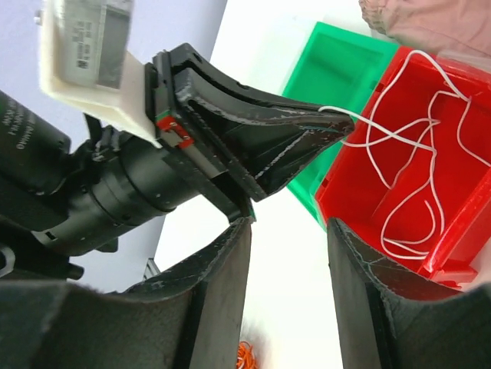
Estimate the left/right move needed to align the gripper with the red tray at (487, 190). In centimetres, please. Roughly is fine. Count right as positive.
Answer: 11
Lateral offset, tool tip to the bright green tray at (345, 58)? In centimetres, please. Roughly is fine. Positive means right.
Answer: 6
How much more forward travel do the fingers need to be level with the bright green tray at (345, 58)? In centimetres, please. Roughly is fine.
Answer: 26
